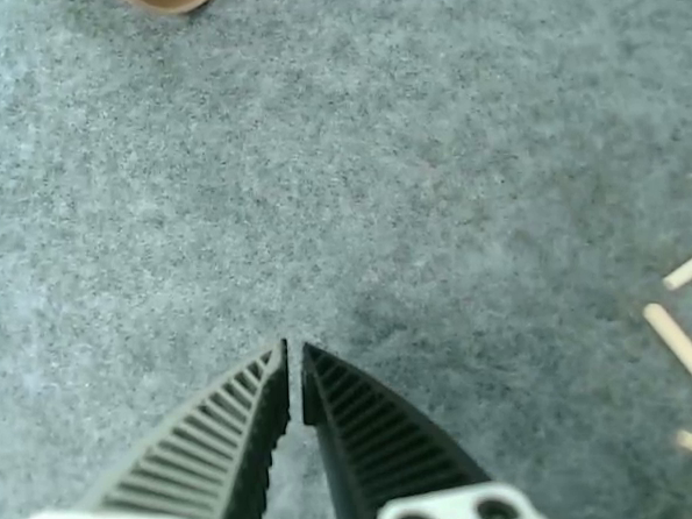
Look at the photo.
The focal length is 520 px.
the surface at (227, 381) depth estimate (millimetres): 109
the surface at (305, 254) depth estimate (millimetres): 174
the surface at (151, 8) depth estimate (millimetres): 193
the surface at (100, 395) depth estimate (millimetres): 170
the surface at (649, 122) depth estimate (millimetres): 175
